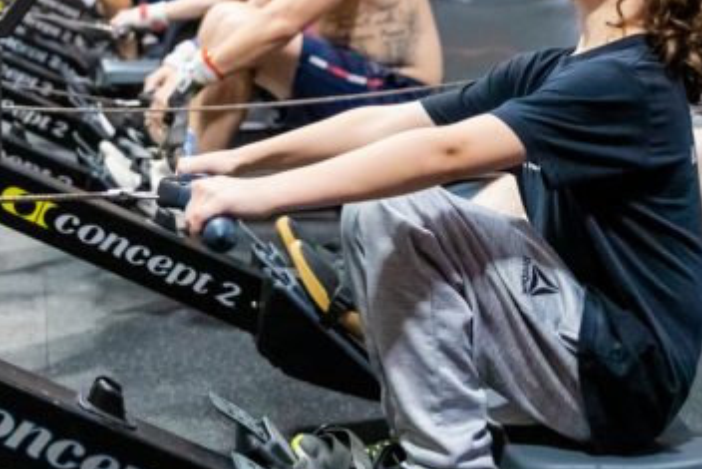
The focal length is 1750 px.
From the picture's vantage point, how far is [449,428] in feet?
7.08

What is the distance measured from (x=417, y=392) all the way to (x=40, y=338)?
7.79 feet

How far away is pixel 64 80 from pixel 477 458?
3.73 meters

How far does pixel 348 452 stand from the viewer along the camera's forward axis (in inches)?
89.8

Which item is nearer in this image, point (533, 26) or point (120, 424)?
point (120, 424)

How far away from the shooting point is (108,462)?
208cm

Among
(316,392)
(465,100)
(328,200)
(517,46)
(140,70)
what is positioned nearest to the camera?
(328,200)

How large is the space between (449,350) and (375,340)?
10cm

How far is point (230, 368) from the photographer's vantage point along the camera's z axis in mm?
4116

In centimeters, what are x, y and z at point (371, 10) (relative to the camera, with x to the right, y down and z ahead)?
(6, -59, 459)

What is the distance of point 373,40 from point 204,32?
0.49 metres

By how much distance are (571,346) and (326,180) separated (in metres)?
0.41

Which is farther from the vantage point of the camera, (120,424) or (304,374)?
(304,374)

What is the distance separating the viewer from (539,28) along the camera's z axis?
12274 millimetres

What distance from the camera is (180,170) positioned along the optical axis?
2.55 metres

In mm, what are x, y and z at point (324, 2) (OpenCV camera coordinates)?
(-68, -583, 4388)

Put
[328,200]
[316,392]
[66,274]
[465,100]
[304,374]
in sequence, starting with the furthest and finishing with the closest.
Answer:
[66,274], [316,392], [304,374], [465,100], [328,200]

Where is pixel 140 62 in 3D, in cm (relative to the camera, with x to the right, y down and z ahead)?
(-76, -62, 625)

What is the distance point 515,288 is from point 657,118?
0.90 feet

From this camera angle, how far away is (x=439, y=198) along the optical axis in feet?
7.19

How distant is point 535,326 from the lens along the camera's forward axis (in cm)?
219

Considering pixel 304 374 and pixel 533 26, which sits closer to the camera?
pixel 304 374

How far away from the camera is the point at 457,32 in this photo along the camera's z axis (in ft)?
39.2
